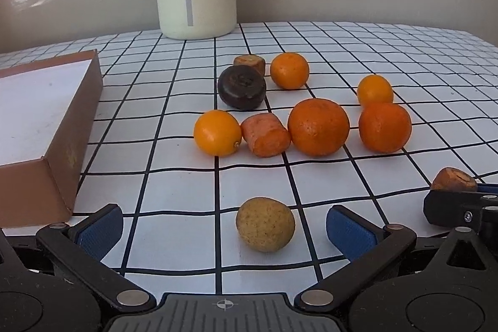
Prompt: Suppose the small yellow-brown speckled fruit located at x=266, y=223 and the dark round fruit located at x=242, y=89 traded spots. Would the small yellow-brown speckled fruit located at x=266, y=223 then be nearer the camera than the dark round fruit located at x=242, y=89?
Response: no

Prompt: If you spun the picture half a turn, which of the dark round fruit located at x=242, y=89 or the small yellow-brown speckled fruit located at x=266, y=223 would sit lower in the frame?
Response: the dark round fruit

